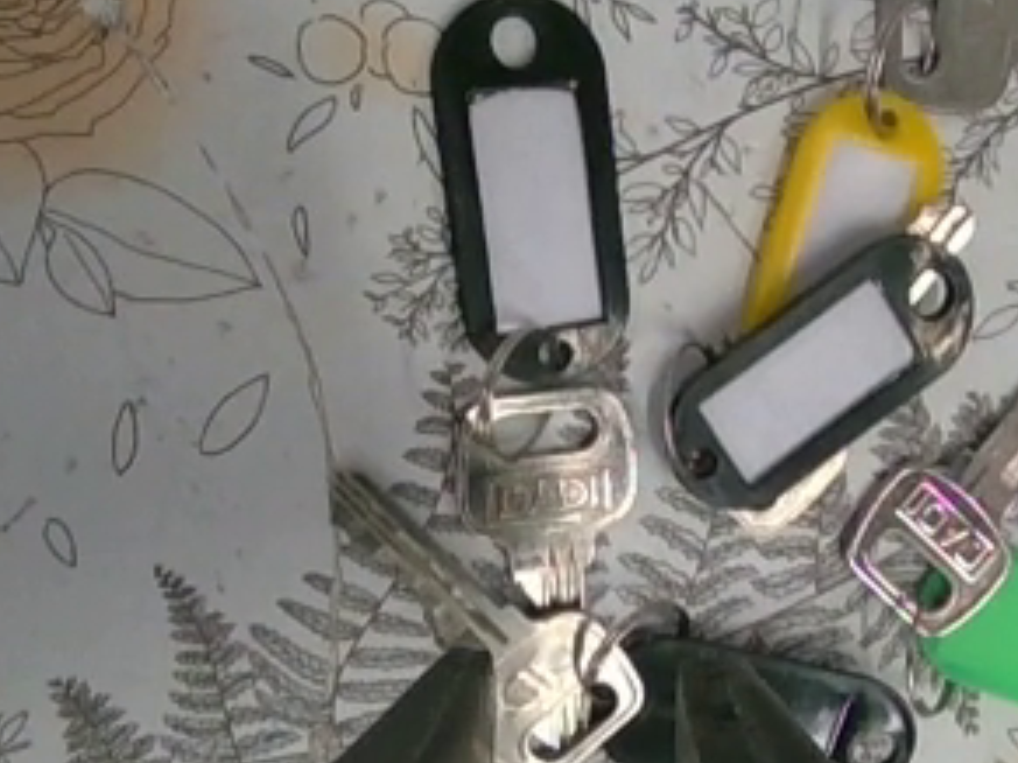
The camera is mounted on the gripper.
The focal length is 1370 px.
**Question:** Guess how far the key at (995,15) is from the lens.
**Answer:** roughly 187 millimeters

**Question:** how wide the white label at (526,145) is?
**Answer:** roughly 13 millimeters

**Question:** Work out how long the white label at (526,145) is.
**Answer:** roughly 30 millimeters

